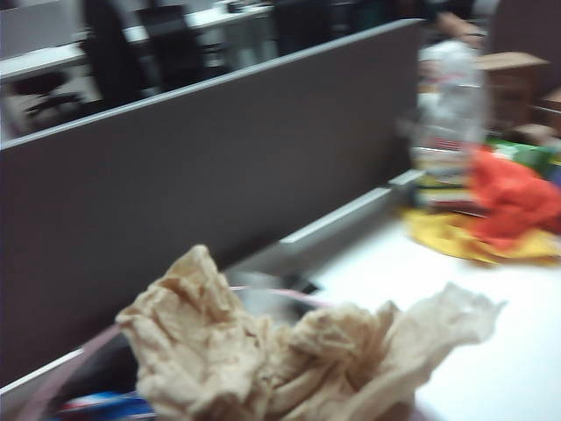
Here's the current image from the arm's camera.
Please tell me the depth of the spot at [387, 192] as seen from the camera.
Roughly 866 mm from the viewpoint.
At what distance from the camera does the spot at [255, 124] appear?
Around 625 mm.
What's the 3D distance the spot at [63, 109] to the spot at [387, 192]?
About 3223 mm apart.
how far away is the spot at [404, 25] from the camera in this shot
Approximately 732 mm.
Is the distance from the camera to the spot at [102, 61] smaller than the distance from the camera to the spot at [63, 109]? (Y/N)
Y
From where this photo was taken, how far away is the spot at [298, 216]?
Somewhere near 762 mm.
